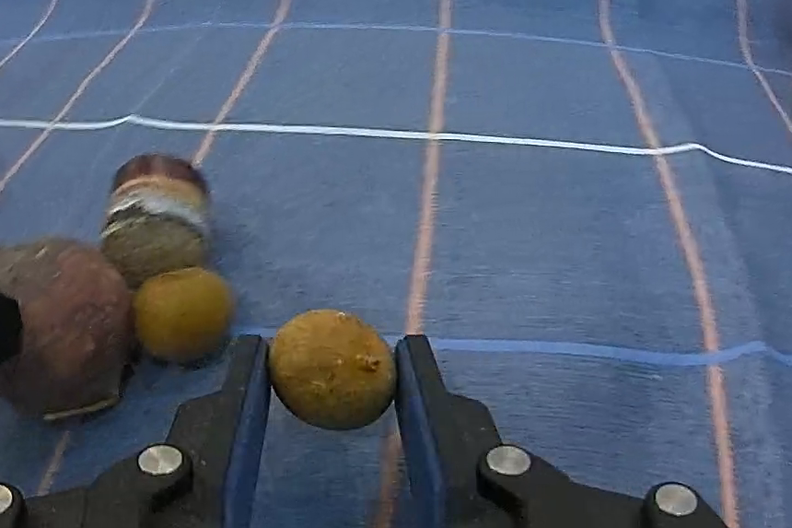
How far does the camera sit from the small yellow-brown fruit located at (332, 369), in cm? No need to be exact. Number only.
11

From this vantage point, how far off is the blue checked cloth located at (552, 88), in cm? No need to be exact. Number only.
23

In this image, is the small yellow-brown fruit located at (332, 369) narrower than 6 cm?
Yes

